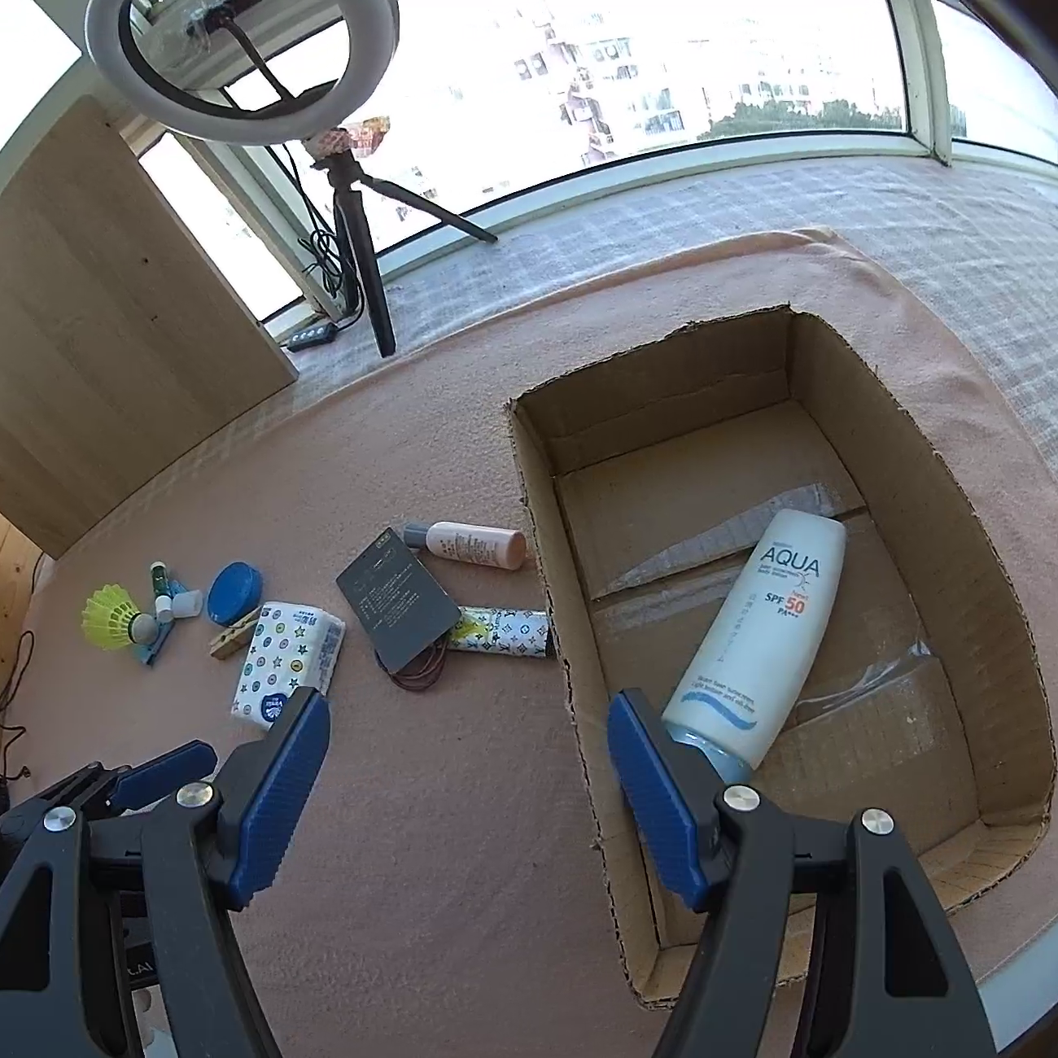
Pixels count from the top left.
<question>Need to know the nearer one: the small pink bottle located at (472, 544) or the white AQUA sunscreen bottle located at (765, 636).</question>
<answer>the white AQUA sunscreen bottle</answer>
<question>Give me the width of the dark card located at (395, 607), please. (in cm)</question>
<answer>about 5.0 cm</answer>
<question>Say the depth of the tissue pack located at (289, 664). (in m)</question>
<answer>about 0.263 m</answer>
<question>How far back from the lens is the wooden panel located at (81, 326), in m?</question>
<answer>about 0.369 m</answer>
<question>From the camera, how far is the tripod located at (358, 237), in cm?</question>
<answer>about 35.9 cm</answer>
